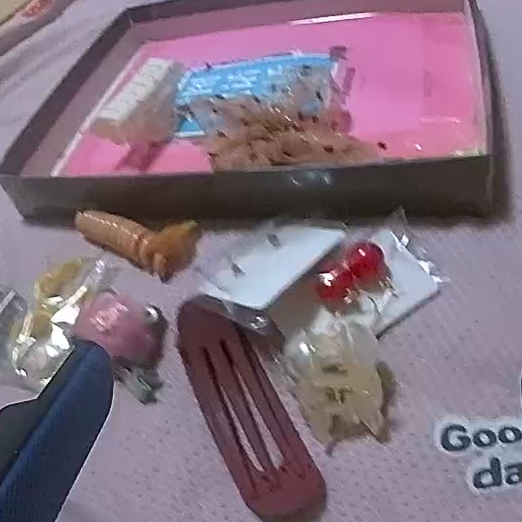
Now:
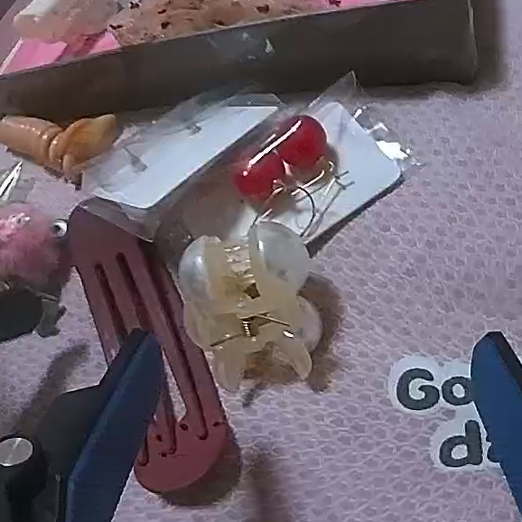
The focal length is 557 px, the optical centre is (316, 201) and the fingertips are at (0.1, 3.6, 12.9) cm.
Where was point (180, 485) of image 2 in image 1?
[284, 512]
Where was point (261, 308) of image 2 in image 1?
[349, 382]
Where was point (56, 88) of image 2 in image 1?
[134, 191]
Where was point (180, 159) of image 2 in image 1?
[271, 269]
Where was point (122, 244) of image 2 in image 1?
[224, 332]
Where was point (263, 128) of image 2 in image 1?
[336, 250]
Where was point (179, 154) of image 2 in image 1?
[269, 265]
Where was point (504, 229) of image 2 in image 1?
[513, 328]
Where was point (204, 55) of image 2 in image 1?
[278, 183]
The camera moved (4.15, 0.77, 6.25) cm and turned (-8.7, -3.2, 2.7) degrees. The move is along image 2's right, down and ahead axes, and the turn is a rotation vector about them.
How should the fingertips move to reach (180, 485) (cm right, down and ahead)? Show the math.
Match in image 1: (284, 512)
Lens distortion: too large to triangulate
Depth by eye ≈ 13.5 cm
Right of the camera ≈ -3.8 cm
Down from the camera ≈ 7.8 cm
From the fingertips = (right, down, depth) - fingertips = (-3.8, 7.8, 13.5) - (0.1, 3.6, 12.9) = (-3.9, 4.2, 0.6) cm
Between the fingers? no
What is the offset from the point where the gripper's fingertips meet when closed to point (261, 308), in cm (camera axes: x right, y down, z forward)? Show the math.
Match in image 1: (349, 382)
Lens distortion: small
Without the rotation = (349, 382) rotated by (8.7, 3.2, -2.7) degrees = (385, 291)
Parallax in x = 385 - 261 = 124 px
Pixels from centre = 385 - 316 = 69 px
Depth = (focal length * move right - pixels from centre * move ahead) / parallax = (557 * 4.15 - 69 * 6.25) / 124 = (2311.55 - 431.25) / 124 = 1880.3 / 124 = 15.2 cm
Right of the camera = (x - centre x) * depth / focal length = (261 - 316) * 15.2 / 557 = -1.5 cm
Down from the camera = (y - centre y) * depth / focal length = (308 - 201) * 15.2 / 557 = 2.9 cm
From the fingertips = (right, down, depth) - fingertips = (-1.5, 2.9, 15.2) - (0.1, 3.6, 12.9) = (-1.6, -0.7, 2.3) cm
Between the fingers? no
